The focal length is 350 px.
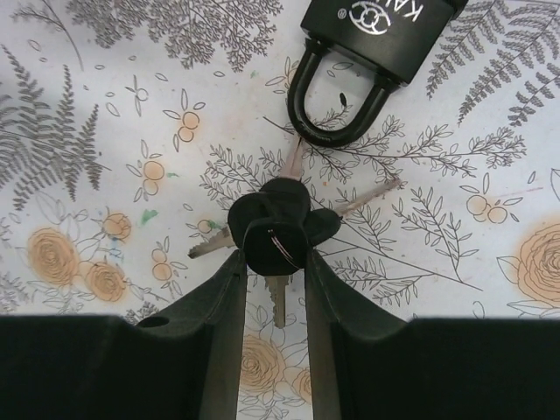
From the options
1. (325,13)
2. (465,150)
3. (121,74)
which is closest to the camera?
(325,13)

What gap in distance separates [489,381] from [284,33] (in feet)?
0.556

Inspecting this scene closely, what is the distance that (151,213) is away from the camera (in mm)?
201

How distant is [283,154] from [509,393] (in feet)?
0.510

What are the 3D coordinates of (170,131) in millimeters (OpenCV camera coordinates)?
(-60, -45, 188)

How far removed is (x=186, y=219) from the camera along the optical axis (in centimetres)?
19.7

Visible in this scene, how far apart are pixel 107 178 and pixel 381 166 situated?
156 millimetres

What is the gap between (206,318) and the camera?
0.250ft

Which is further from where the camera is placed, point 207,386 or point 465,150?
point 465,150

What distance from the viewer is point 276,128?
0.175m

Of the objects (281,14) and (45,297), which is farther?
(45,297)

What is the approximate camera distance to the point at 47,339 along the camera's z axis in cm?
3.3

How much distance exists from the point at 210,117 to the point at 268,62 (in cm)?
4.1

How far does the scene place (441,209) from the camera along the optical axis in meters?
0.166

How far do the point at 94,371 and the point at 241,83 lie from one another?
164 mm

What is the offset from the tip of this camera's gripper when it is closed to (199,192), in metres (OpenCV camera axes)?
(-0.043, -0.031, 0.042)

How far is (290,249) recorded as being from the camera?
13.9 cm

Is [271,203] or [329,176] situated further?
[329,176]

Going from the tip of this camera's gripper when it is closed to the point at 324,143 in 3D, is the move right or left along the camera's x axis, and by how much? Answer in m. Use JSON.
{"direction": "right", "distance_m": 0.022}

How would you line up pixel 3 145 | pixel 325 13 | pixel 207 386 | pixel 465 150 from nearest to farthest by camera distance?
pixel 207 386
pixel 325 13
pixel 465 150
pixel 3 145

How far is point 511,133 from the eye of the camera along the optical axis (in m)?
0.153

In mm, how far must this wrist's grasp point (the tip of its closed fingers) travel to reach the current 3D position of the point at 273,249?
12

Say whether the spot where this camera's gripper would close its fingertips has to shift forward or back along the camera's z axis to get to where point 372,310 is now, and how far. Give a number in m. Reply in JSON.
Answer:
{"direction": "back", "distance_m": 0.066}

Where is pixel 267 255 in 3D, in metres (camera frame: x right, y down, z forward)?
(-0.005, 0.017, 0.139)

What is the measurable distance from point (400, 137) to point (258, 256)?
88mm

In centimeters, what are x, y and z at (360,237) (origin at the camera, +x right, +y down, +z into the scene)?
(4.1, 1.2, 17.7)

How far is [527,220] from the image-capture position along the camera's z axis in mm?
159
